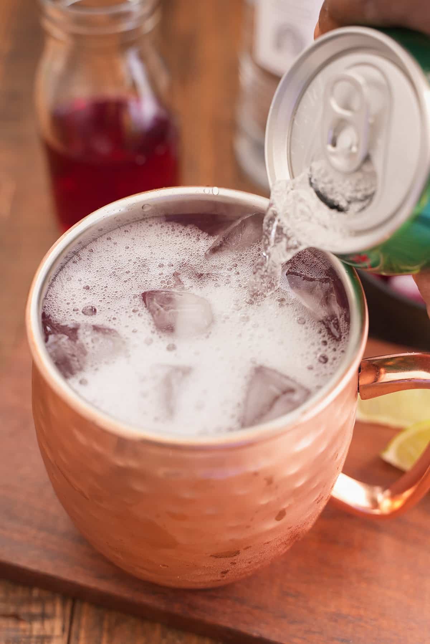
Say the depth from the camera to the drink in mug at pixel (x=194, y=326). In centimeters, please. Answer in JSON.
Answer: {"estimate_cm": 28.5}
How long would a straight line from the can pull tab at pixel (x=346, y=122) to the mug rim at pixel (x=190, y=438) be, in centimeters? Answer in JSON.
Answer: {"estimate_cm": 8.4}
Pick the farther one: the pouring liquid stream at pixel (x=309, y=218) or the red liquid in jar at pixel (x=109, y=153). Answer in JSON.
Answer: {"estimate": "red liquid in jar"}
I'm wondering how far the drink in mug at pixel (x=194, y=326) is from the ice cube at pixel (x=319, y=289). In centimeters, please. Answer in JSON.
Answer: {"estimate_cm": 3.6}
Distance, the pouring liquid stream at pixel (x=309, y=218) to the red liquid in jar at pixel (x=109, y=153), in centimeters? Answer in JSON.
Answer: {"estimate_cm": 18.5}
